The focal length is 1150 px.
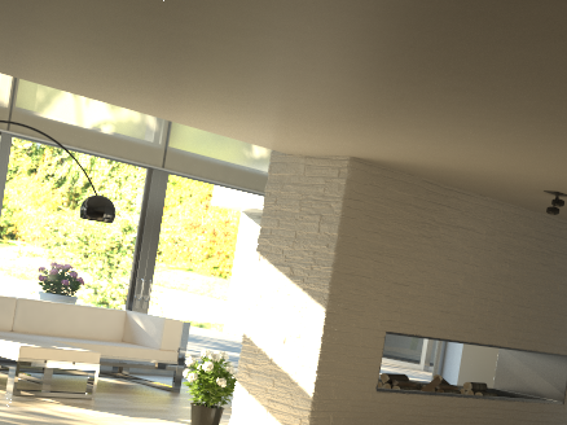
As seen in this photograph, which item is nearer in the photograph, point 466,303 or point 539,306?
point 466,303

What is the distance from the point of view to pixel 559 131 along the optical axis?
5409 millimetres

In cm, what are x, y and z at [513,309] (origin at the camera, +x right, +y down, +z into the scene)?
(176, 75, 894)

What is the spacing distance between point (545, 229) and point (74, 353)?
3.80 m

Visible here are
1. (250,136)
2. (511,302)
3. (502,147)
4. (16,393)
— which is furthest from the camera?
(511,302)

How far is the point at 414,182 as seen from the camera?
7.90 m

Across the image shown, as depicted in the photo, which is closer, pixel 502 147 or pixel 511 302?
pixel 502 147

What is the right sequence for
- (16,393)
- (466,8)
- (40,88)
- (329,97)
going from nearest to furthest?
1. (466,8)
2. (329,97)
3. (16,393)
4. (40,88)

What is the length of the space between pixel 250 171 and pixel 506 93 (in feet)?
25.8

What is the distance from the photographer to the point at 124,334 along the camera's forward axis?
34.2 ft

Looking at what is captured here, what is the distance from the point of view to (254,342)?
7678 mm

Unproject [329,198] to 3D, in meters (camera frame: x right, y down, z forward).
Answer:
(0.29, -0.08, 7.43)

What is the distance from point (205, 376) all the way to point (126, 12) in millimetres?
4060

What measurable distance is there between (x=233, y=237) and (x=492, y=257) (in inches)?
170

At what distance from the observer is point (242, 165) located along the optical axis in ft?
40.6

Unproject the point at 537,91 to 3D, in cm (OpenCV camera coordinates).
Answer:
(98, -46, 459)

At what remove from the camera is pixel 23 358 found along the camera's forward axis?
8.20 metres

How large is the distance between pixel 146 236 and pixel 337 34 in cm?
758

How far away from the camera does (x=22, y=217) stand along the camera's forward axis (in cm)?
1042

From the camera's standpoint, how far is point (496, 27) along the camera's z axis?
12.2ft

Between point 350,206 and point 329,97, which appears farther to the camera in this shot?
point 350,206

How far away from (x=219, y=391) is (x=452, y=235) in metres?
2.00

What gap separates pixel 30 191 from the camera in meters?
10.5
